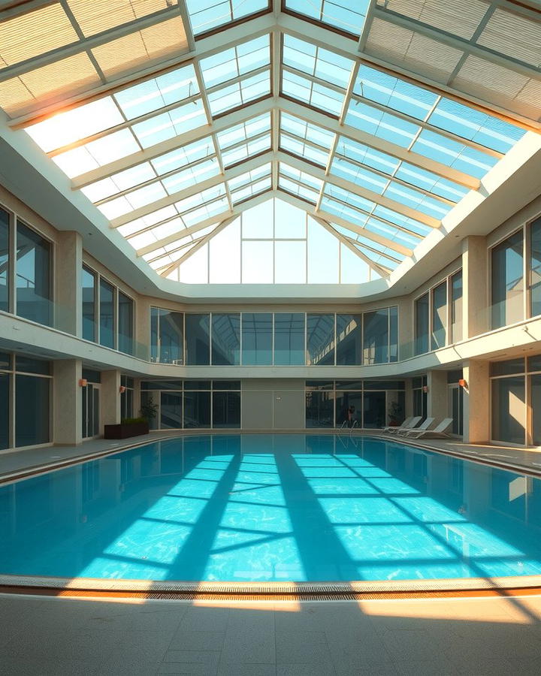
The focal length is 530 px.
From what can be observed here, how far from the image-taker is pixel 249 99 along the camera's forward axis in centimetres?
1368

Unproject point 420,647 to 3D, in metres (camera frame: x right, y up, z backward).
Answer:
(0.86, -1.78, -3.06)

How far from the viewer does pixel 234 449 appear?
52.6ft

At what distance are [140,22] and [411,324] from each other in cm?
1613

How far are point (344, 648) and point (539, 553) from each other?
3.19m

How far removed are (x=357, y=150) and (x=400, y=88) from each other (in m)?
3.22

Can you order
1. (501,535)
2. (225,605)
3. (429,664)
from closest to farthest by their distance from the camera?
1. (429,664)
2. (225,605)
3. (501,535)

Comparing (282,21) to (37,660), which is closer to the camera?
(37,660)

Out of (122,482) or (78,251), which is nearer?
(122,482)

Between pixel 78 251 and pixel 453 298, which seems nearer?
pixel 78 251

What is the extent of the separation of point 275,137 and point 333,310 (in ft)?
30.2

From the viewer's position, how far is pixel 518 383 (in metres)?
14.1

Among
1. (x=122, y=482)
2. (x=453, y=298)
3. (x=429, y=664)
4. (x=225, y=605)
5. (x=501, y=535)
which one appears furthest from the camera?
(x=453, y=298)

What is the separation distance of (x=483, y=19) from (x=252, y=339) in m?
16.5

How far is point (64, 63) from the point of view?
29.9 feet

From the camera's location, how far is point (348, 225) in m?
19.9

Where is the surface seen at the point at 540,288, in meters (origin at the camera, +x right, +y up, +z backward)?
(5.95, 1.08, -11.75)

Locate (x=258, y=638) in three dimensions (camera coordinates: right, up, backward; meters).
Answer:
(-0.07, -1.79, -3.19)

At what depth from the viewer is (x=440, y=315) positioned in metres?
18.7

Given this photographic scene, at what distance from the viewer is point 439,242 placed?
50.3 feet

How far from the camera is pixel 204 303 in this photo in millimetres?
23344

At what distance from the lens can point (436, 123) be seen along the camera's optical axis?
1152 cm

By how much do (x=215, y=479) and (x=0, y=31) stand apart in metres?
8.19
